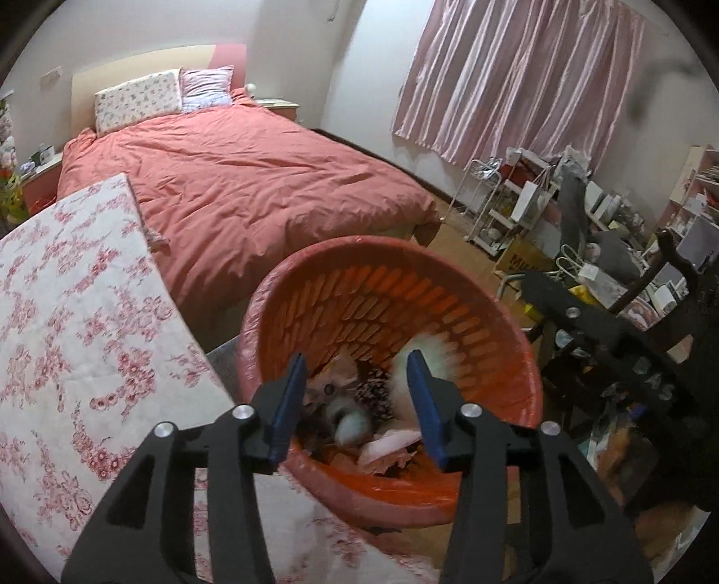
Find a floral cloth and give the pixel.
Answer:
(68,315)

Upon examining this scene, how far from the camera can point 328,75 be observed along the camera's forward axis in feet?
7.674

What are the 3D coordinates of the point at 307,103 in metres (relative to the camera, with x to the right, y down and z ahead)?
(-0.564, -2.064, 2.451)

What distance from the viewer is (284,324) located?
254 millimetres

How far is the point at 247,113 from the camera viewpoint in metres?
1.443

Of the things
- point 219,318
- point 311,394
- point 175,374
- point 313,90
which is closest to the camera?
point 175,374

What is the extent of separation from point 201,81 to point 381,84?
1.665m

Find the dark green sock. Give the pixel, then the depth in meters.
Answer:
[351,425], 0.307 meters

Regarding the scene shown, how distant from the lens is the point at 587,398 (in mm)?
649

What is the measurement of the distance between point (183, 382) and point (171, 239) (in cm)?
54.0

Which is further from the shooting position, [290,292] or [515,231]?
[515,231]

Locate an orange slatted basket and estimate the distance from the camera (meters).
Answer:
[450,270], 0.301 meters

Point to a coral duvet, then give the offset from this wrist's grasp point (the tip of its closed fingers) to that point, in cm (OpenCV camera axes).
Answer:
(247, 180), offset (-37.2, -41.6, 68.8)

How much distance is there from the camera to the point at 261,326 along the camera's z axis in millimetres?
194

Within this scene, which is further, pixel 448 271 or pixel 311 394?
pixel 311 394

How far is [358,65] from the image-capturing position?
2.147 m

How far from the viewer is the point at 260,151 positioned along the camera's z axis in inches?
40.38

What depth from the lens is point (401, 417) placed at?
32.4cm

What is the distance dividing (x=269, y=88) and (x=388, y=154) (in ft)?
4.504

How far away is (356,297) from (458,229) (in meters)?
1.892

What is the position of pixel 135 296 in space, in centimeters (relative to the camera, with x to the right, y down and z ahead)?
(-17.5, 0.1, 16.6)
